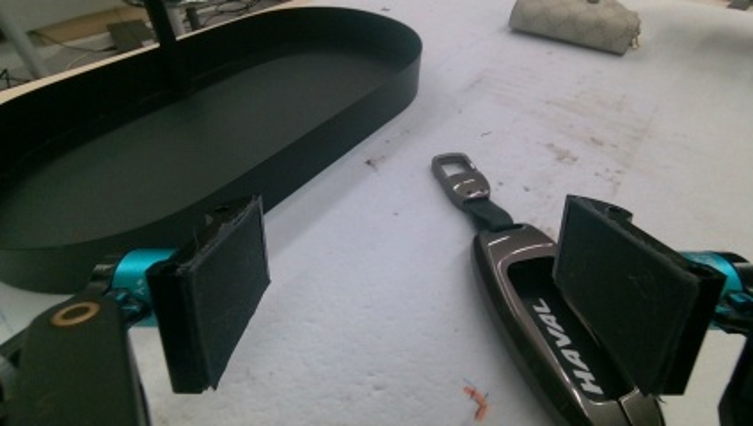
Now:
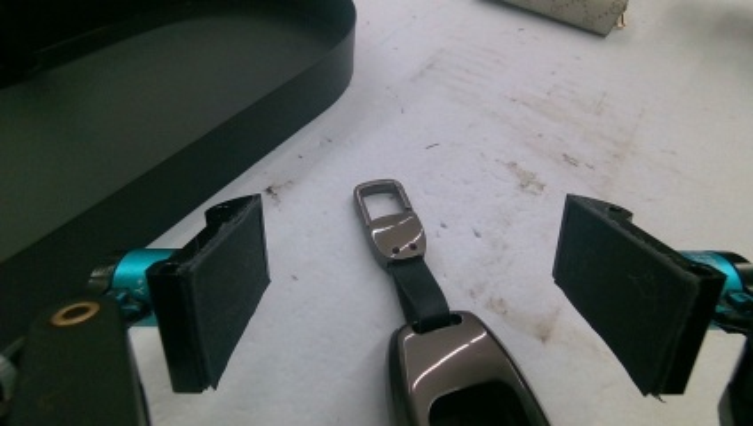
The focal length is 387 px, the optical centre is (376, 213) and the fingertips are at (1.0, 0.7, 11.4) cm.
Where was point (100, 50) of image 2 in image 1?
[229, 78]
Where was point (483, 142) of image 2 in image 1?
[526, 131]
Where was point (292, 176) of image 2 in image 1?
[383, 154]
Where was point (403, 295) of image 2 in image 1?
[478, 218]
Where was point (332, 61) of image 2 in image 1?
[401, 80]
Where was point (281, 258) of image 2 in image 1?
[384, 202]
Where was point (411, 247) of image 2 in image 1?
[480, 190]
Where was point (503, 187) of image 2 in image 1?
[544, 159]
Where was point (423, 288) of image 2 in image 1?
[492, 213]
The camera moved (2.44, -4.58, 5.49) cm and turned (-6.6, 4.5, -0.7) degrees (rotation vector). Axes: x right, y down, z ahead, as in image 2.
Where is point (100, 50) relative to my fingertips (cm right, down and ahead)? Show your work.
In image 1: (229, 78)
Lens distortion: small
Without the rotation = (229, 78) rotated by (6.6, -4.5, 0.7) degrees = (187, 18)
Shift in x = 187 - 100 = 87 px
Pixels from centre = 187 - 376 = -189 px
Depth = (focal length * move right - pixels from centre * move ahead) / shift = (387 * 2.44 - (-189) * 5.49) / 87 = (944.28 - (-1037.61)) / 87 = 1981.89 / 87 = 22.8 cm
Right of the camera: about -16.5 cm
Down from the camera: about -9.7 cm
Offset = (right, down, depth) - fingertips = (-16.5, -9.7, 22.8) - (1.0, 0.7, 11.4) = (-17.5, -10.4, 11.4) cm
If I closed now, would that point be between the fingertips? no
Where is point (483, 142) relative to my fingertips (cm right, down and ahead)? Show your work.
In image 1: (526, 131)
Lens distortion: small
Without the rotation = (526, 131) rotated by (6.6, -4.5, 0.7) degrees = (497, 88)
Shift in y = 88 - 142 = -54 px
Pixels from centre = 88 - 213 = -125 px
Depth = (focal length * move down - pixels from centre * move ahead) / shift = (387 * (-4.58) - (-125) * 5.49) / (-54) = (-1772.46 - (-686.25)) / (-54) = -1086.21 / (-54) = 20.1 cm
Right of the camera = (x - centre x) * depth / focal length = (483 - 376) * 20.1 / 387 = 5.6 cm
Down from the camera = (y - centre y) * depth / focal length = (142 - 213) * 20.1 / 387 = -3.7 cm
Offset = (right, down, depth) - fingertips = (5.6, -3.7, 20.1) - (1.0, 0.7, 11.4) = (4.6, -4.4, 8.7) cm
If I closed now, would that point be between the fingertips? no
